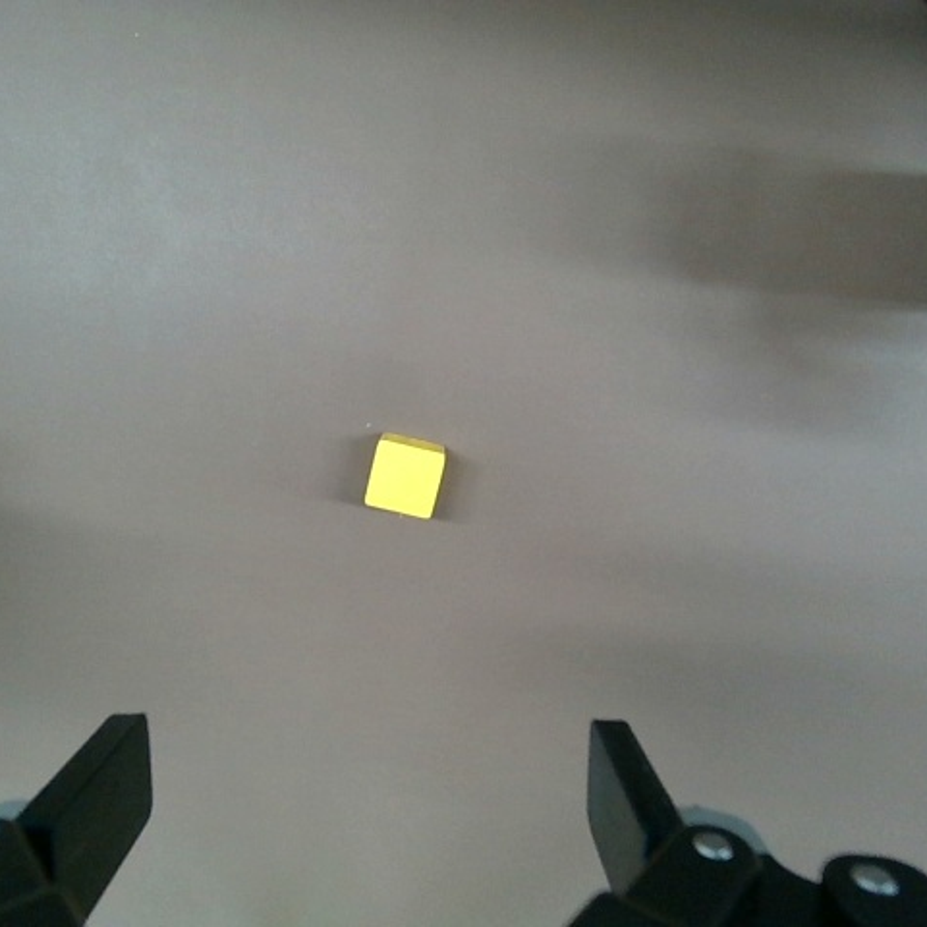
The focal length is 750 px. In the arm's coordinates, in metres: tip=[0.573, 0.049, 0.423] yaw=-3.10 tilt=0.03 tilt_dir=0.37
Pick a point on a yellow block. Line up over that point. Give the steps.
Yellow block: at (406, 474)
Spot straight below the gripper: (420, 484)
Offset right in the image ≈ -0.010 m
Offset up in the image ≈ 0.007 m
Image right, in the arm's axes = (cos(yaw), sin(yaw)) = (cos(-3.10), sin(-3.10)) = (-0.999, -0.042)
Image up, in the arm's axes = (-sin(yaw), cos(yaw)) = (0.042, -0.999)
Move = offset right · image right + offset up · image up = -0.010 · (-0.999, -0.042) + 0.007 · (0.042, -0.999) = (0.010, -0.007) m
New position = tip + move = (0.573, 0.049) + (0.010, -0.007) = (0.583, 0.042) m
Length of the move = √(0.010² + (-0.007)²) = 0.012 m
Lined up to begin with (within 0.02 m)? 0.012 < 0.02, so yes
